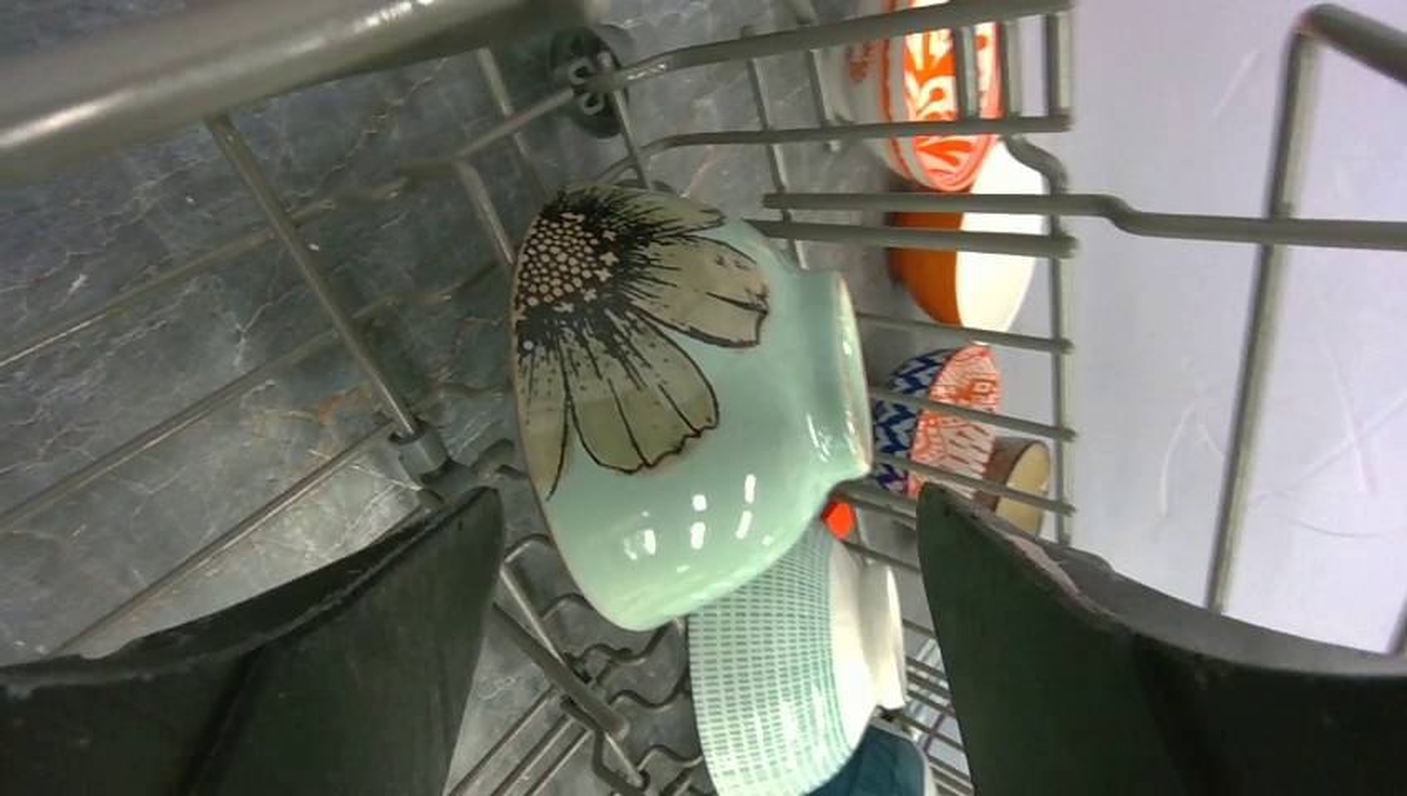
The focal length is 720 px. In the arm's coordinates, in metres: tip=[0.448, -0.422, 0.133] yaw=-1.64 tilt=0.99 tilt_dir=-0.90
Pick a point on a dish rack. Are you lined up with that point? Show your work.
Dish rack: at (613, 700)
Going straight down, the gripper lands at: (705, 490)
Offset right in the image ≈ 0.069 m (measured parallel to the ground, though from here the point appears left of the landing spot)
Offset up in the image ≈ -0.159 m
Image right, in the arm's axes = (cos(yaw), sin(yaw)) = (cos(-1.64), sin(-1.64)) = (-0.069, -0.998)
Image up, in the arm's axes = (-sin(yaw), cos(yaw)) = (0.998, -0.069)
Move = offset right · image right + offset up · image up = 0.069 · (-0.069, -0.998) + (-0.159) · (0.998, -0.069) = (-0.163, -0.058) m
New position = tip + move = (0.448, -0.422) + (-0.163, -0.058) = (0.285, -0.480) m
Length of the move = √((-0.163)² + (-0.058)²) = 0.173 m
Lined up (within 0.02 m)? 0.173 ≥ 0.02, so no
